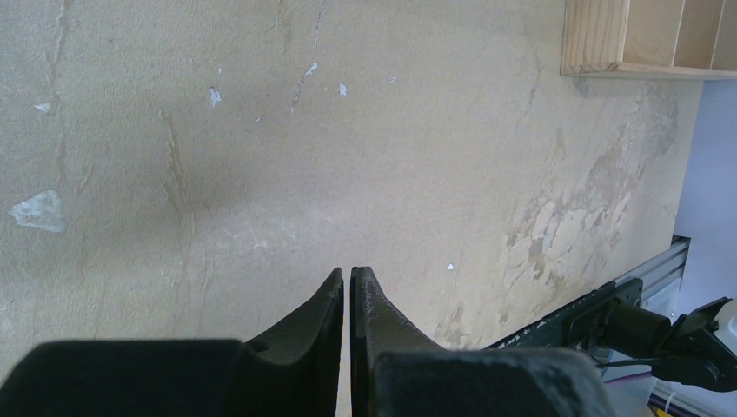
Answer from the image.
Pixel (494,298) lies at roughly 34.9cm from the camera.
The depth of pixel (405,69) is 23.8cm.
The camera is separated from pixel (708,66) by 41.7cm.
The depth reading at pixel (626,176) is 46.2cm.
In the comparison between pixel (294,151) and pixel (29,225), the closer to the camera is pixel (29,225).
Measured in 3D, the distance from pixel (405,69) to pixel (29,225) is 20.6cm.
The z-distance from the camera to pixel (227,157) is 18.6cm.
